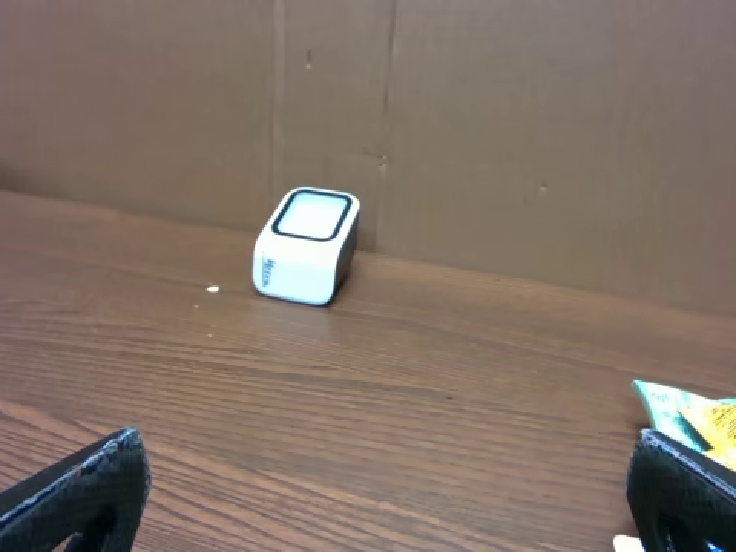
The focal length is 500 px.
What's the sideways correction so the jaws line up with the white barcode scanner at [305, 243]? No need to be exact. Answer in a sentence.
In the left-right direction, the white barcode scanner at [305, 243] is displaced from the claw by 3 in left.
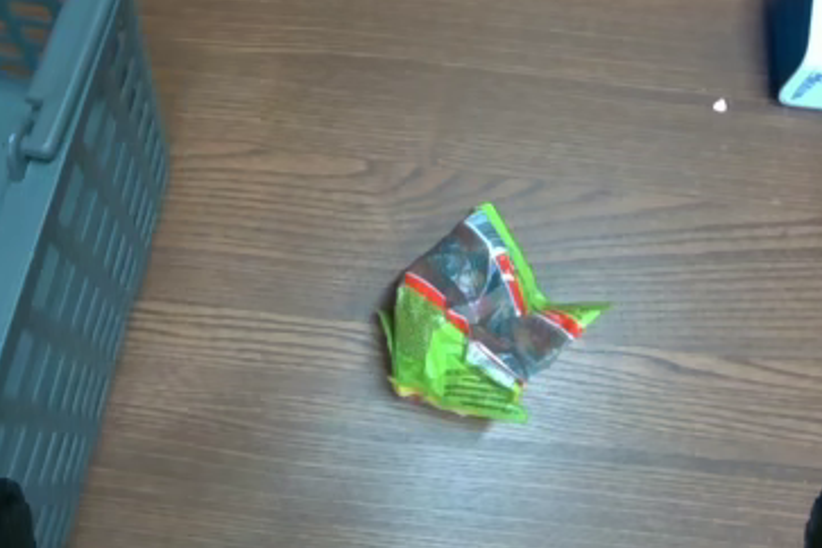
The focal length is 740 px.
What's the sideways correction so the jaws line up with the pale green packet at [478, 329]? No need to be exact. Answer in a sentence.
In the left-right direction, the pale green packet at [478, 329] is displaced from the claw by 2 in right.
